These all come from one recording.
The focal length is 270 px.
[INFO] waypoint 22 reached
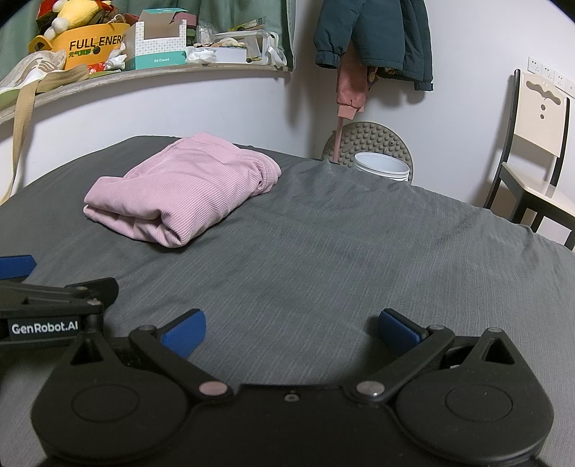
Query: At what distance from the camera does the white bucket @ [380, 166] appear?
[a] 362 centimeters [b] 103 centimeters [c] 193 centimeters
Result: b
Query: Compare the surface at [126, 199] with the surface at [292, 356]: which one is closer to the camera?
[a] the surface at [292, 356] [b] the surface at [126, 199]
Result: a
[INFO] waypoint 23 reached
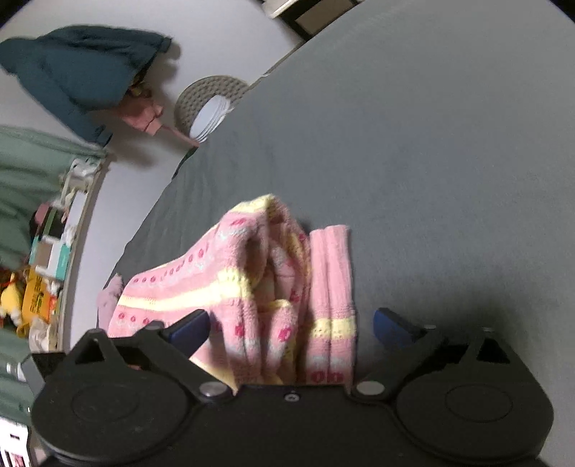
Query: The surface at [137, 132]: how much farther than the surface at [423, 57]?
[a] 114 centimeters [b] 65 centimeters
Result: a
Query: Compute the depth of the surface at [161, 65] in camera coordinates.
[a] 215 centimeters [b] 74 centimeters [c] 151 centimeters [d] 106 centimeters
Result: d
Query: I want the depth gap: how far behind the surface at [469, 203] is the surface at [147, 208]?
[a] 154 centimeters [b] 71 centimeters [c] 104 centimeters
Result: c
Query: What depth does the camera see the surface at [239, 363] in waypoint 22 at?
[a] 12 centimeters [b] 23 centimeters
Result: a
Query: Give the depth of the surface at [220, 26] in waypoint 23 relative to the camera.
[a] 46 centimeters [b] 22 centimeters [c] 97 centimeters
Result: c
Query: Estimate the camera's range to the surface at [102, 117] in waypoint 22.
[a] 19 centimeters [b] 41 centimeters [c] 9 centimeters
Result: b
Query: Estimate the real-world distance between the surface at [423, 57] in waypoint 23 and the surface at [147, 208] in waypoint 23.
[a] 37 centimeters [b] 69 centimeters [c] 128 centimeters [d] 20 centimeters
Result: c
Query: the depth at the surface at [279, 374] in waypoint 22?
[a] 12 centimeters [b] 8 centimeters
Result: a
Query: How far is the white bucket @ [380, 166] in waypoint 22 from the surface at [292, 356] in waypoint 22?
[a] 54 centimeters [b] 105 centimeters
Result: b
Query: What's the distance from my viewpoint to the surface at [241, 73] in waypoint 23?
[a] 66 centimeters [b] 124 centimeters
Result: b
